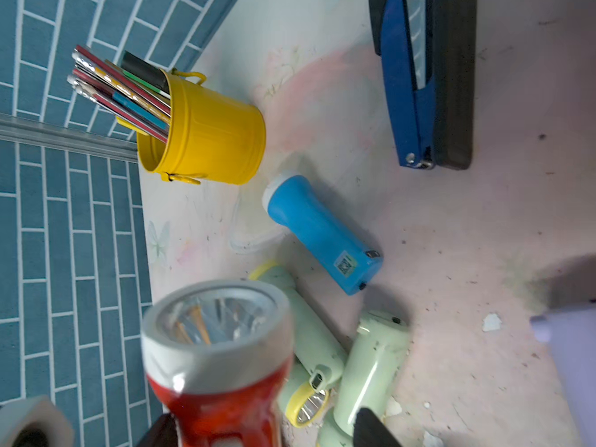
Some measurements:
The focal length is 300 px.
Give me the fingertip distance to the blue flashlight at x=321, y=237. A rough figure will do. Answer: Approx. 18 centimeters.
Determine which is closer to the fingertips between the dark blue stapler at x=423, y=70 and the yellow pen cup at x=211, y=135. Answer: The dark blue stapler.
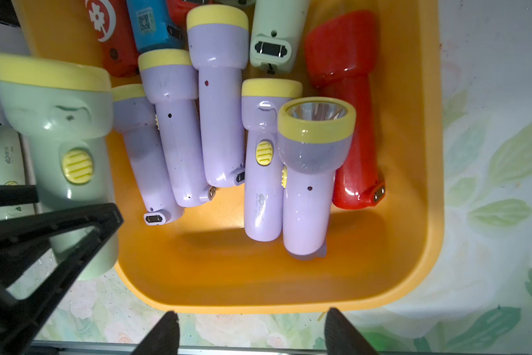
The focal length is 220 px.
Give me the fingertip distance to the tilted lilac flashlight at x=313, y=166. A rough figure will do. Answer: Approx. 9 centimeters.
